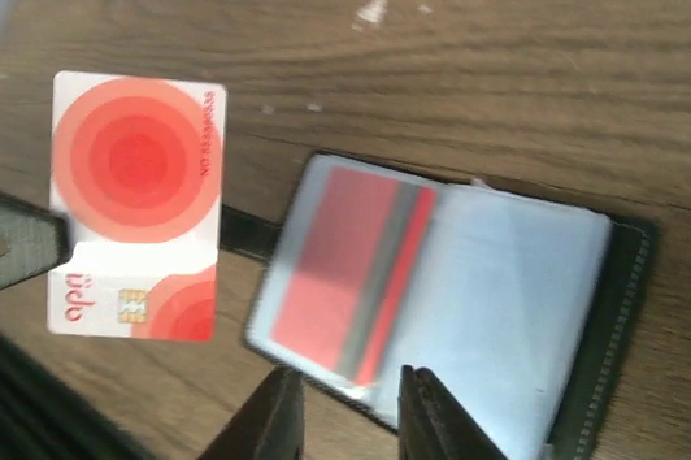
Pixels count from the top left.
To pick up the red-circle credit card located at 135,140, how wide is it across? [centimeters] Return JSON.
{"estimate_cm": 5.4}
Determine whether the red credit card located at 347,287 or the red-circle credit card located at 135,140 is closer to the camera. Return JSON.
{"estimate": "red-circle credit card"}
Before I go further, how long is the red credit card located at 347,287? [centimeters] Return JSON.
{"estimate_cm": 8.5}
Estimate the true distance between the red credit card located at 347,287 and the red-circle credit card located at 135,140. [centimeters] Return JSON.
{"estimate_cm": 10.4}
